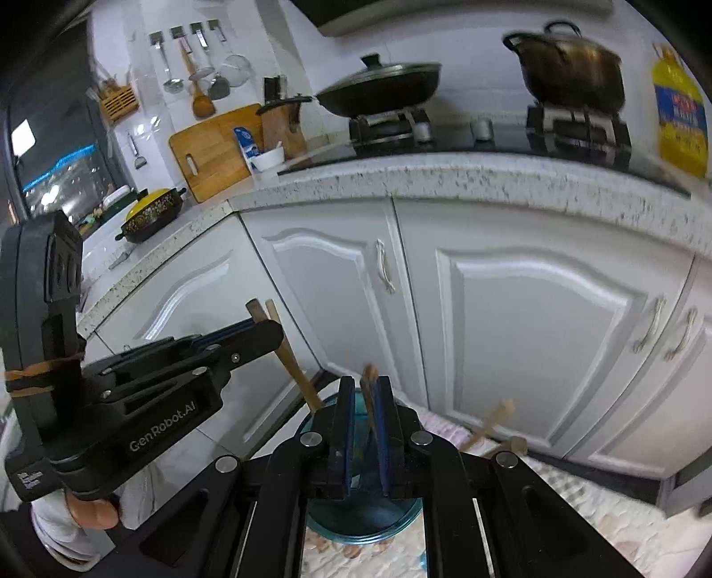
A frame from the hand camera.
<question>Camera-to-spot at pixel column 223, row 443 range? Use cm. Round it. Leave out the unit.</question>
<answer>73</answer>
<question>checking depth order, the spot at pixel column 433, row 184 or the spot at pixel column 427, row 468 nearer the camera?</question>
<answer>spot at pixel column 427, row 468</answer>
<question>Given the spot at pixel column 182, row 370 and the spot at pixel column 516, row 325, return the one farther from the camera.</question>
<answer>spot at pixel column 516, row 325</answer>
